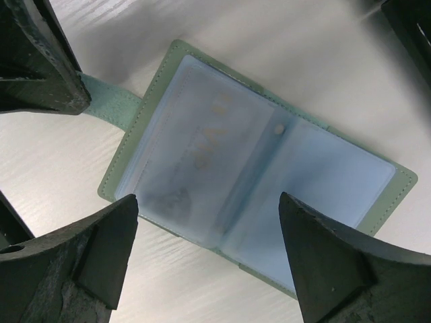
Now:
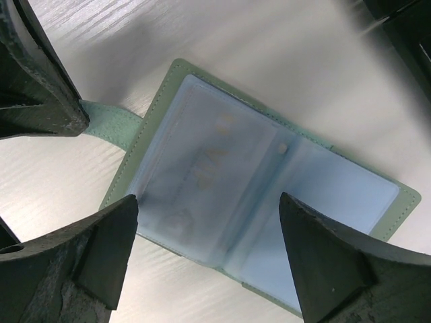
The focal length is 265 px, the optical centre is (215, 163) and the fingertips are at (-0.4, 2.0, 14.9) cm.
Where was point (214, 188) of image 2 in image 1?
[211, 168]
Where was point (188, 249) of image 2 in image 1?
[186, 229]
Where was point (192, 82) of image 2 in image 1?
[191, 62]
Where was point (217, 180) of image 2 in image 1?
[214, 160]
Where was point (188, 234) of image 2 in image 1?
[185, 215]
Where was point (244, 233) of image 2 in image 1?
[241, 215]
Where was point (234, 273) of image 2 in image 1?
[232, 255]
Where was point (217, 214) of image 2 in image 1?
[214, 194]
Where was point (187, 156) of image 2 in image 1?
[185, 136]
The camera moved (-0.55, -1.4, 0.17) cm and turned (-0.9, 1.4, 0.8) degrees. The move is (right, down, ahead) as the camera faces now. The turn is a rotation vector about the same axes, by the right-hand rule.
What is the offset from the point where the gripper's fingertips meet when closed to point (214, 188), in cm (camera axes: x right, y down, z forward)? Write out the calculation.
In image 1: (211, 168)
Lens distortion: small
Without the rotation = (211, 168) rotated by (0.9, -1.4, -0.8) degrees = (205, 164)
Shift in y = 164 - 188 = -24 px
Pixels from centre = 164 - 163 = 1 px
Depth = (focal length × move down - pixels from centre × move ahead) / shift = (265 × (-1.4) - 1 × 0.17) / (-24) = (-371 - 0.17) / (-24) = -371.17 / (-24) = 15.5 cm
Right of the camera = (x - centre x) × depth / focal length = (214 - 215) × 15.5 / 265 = -0.1 cm
Down from the camera = (y - centre y) × depth / focal length = (188 - 163) × 15.5 / 265 = 1.5 cm
From the fingertips = (right, down, depth) - fingertips = (-0.1, 1.5, 15.5) - (-0.4, 2.0, 14.9) = (0.3, -0.5, 0.6) cm
Would closing now pinch that exact spot? maybe
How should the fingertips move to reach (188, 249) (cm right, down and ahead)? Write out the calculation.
In image 1: (186, 229)
Lens distortion: small
Without the rotation = (186, 229) rotated by (0.9, -1.4, -0.8) degrees = (180, 225)
Shift in y = 225 - 249 = -24 px
Pixels from centre = 225 - 163 = 62 px
Depth = (focal length × move down - pixels from centre × move ahead) / shift = (265 × (-1.4) - 62 × 0.17) / (-24) = (-371 - 10.54) / (-24) = -381.54 / (-24) = 15.9 cm
Right of the camera = (x - centre x) × depth / focal length = (188 - 215) × 15.9 / 265 = -1.6 cm
Down from the camera = (y - centre y) × depth / focal length = (249 - 163) × 15.9 / 265 = 5.2 cm
From the fingertips = (right, down, depth) - fingertips = (-1.6, 5.2, 15.9) - (-0.4, 2.0, 14.9) = (-1.2, 3.2, 1.0) cm
Would closing now pinch that exact spot? no
